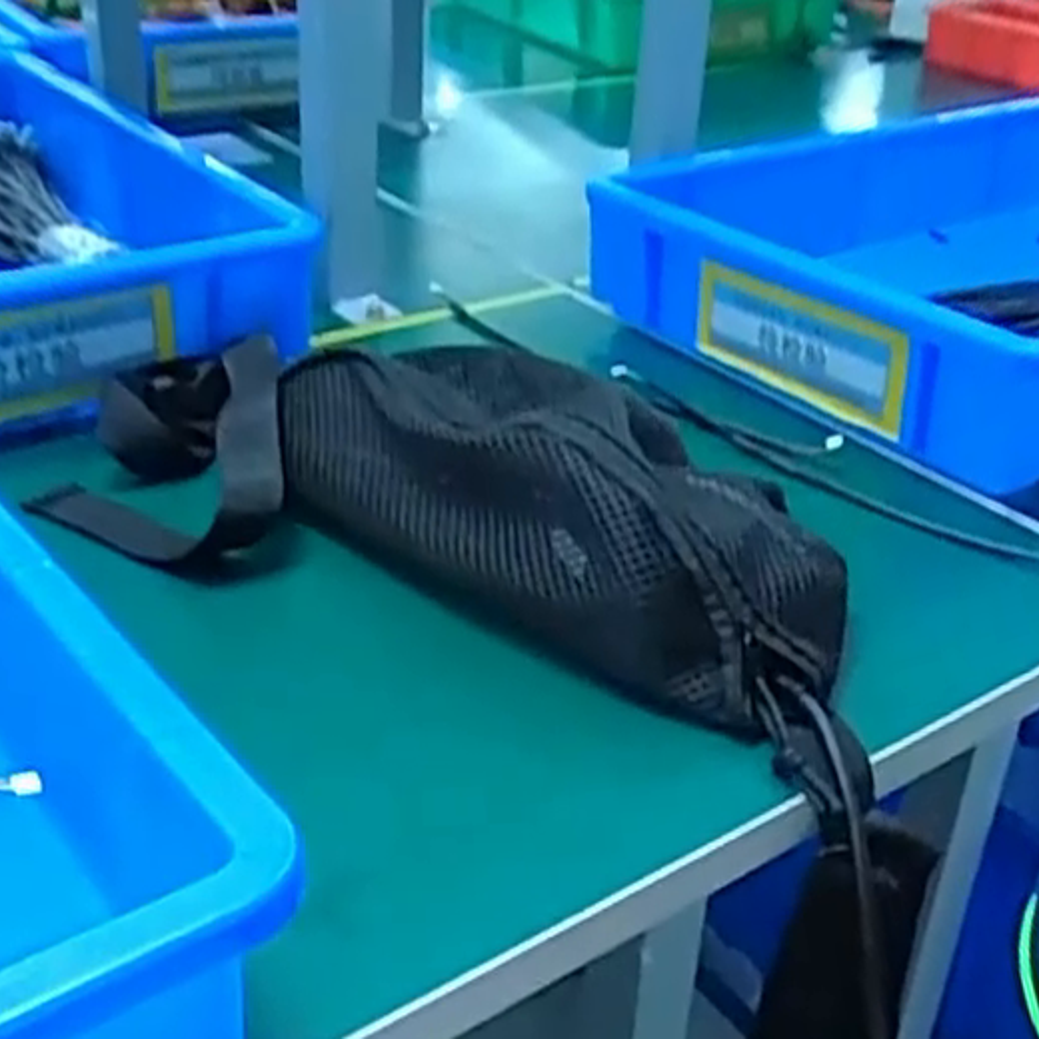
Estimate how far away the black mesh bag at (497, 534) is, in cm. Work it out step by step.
Opposite edges: (53, 490), (862, 817)
True size ≈ 32.3 cm
Size in the image = √((862 - 53)² + (817 - 490)²) = 873 px
Focal length ≈ 1350 px
Distance = focal length × true size / size in the image = 1350 × 32.3 / 873 = 49.9 cm
